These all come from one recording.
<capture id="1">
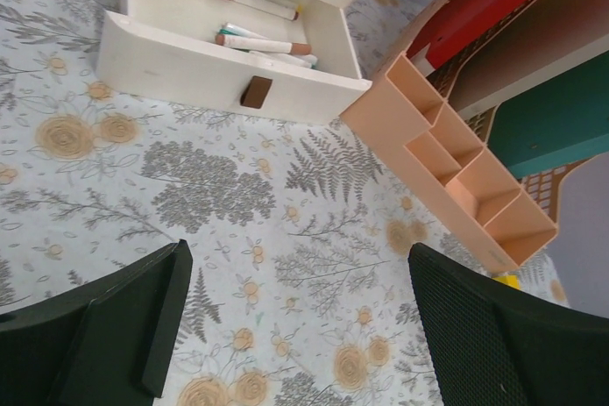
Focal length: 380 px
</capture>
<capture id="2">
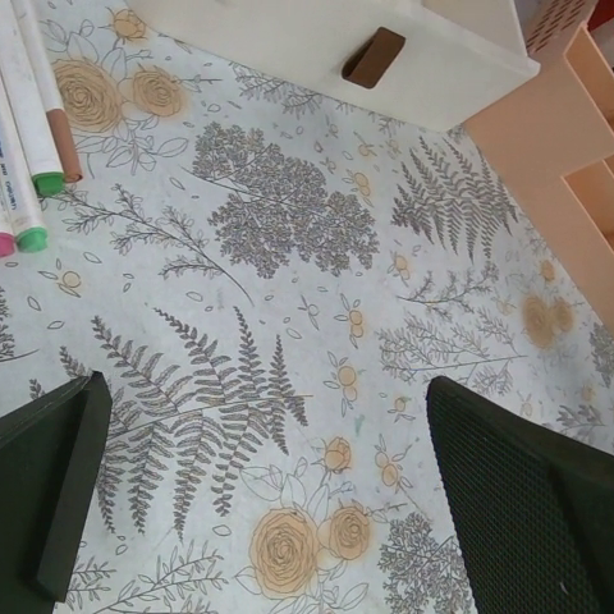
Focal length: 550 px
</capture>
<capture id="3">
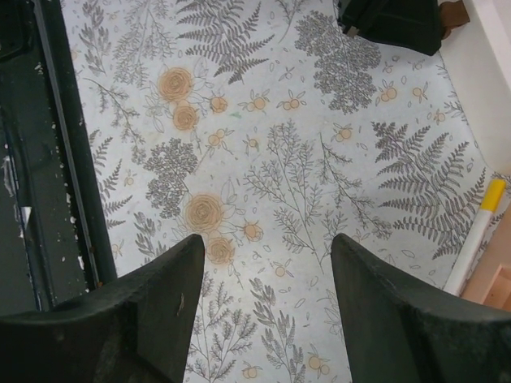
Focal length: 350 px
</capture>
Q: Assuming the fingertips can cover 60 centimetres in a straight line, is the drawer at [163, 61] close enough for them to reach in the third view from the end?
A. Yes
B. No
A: A.
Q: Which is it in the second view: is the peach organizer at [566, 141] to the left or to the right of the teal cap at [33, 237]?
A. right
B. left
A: A.
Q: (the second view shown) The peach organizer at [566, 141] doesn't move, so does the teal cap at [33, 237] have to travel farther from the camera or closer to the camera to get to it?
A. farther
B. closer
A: A.
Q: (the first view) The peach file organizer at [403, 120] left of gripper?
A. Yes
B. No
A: B.
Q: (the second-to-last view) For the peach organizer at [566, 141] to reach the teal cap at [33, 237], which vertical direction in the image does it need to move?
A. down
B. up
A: A.
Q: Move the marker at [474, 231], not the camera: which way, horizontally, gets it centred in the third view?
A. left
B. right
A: A.
